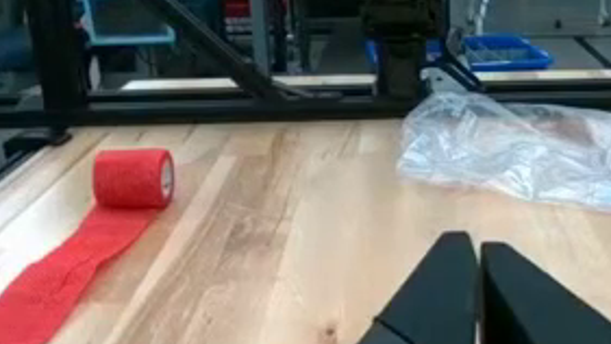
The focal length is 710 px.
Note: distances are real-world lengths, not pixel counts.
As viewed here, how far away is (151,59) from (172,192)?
219.3cm

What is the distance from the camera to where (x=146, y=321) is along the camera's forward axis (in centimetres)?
43.5

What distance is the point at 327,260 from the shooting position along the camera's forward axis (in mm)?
482

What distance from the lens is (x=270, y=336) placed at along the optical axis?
0.41m

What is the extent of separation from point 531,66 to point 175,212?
170.5 cm

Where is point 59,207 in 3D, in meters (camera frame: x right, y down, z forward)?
(-0.193, 0.028, 0.599)

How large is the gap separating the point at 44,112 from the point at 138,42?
1.81m

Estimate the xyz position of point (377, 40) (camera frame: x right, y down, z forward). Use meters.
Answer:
(0.077, -0.138, 0.731)

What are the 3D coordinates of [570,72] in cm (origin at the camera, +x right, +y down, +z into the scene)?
(33.3, -12.4, 83.7)

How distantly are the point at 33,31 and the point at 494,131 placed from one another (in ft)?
1.57

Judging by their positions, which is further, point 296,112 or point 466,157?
point 296,112

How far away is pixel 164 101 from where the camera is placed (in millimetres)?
810

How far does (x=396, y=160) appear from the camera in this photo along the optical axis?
634 mm

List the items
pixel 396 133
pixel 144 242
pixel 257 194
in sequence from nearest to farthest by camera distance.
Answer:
pixel 144 242 → pixel 257 194 → pixel 396 133

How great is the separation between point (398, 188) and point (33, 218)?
0.940 ft

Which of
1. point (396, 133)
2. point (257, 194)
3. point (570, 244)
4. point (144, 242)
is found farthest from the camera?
point (396, 133)

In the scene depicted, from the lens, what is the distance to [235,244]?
20.22 inches

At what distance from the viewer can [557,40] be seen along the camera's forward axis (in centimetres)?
447.7

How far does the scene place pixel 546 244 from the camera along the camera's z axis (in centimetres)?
47.1

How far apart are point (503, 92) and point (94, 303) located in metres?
0.49

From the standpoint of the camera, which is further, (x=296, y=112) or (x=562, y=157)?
(x=296, y=112)

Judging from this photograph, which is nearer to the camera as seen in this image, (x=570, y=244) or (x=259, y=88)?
(x=570, y=244)

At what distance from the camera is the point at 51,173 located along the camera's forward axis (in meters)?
0.67
